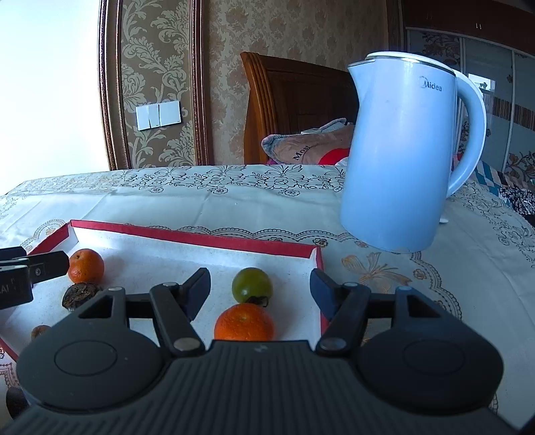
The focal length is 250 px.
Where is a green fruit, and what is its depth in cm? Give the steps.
Position in the image: (251, 284)
Edges: (231, 283), (272, 289)
Span in pixels = sqrt((272 - 231)**2 + (289 - 283)**2) = 41 px
Real span ~ 3.4 cm
Distance from the camera = focal length * real span / span in pixels = 250 * 3.4 / 41 = 20.7 cm
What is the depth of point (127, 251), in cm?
26.3
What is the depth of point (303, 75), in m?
1.21
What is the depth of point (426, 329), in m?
0.05
